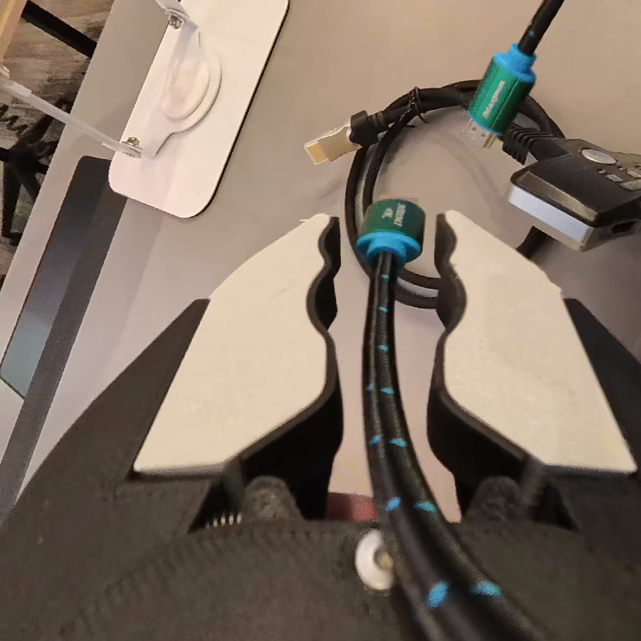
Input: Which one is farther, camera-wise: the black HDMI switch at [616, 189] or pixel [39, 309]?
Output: Pixel [39, 309]
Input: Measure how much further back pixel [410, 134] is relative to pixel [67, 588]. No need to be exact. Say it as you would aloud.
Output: Eight inches
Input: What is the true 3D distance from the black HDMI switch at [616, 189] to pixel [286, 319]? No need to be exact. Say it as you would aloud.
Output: Five inches
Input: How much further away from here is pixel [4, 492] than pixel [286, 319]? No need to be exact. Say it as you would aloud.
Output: Sixteen inches
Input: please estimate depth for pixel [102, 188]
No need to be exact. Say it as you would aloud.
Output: Nineteen inches
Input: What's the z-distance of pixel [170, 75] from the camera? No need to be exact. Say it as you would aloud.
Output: Seventeen inches
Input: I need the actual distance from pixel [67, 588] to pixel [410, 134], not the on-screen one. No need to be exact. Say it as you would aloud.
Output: Eleven inches
